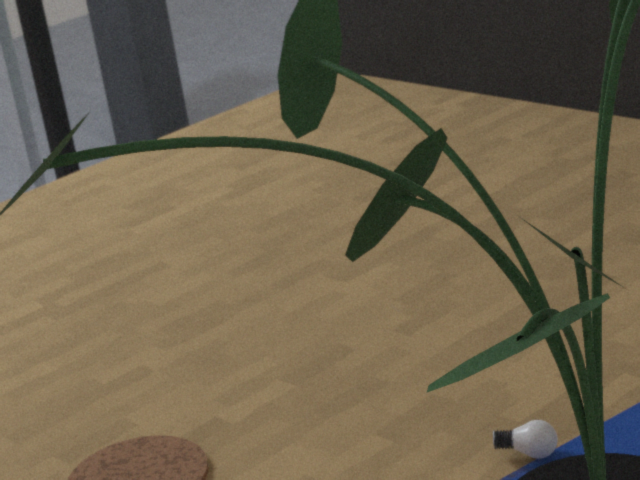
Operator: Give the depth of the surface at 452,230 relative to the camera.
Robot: 44.8 inches
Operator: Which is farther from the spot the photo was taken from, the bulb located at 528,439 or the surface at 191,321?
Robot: the surface at 191,321
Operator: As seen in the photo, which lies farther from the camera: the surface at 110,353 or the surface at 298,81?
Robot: the surface at 110,353
